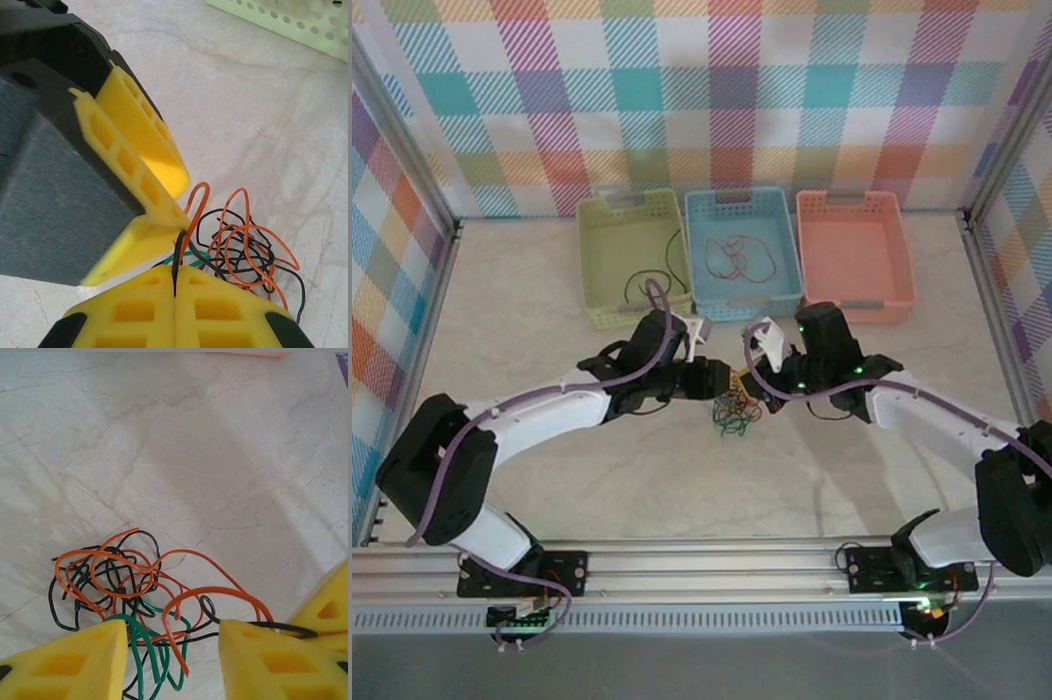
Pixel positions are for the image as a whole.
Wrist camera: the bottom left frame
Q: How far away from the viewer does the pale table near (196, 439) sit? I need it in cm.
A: Close to 26.2 cm.
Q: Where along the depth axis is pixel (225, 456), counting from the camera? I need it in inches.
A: Looks like 11.0 in.
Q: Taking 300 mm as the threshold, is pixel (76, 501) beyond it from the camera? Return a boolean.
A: False
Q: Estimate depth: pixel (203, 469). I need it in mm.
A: About 260 mm from the camera.
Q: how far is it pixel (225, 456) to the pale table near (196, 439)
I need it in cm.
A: Close to 3.7 cm.
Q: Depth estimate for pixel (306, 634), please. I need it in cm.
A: It's 8.3 cm away.
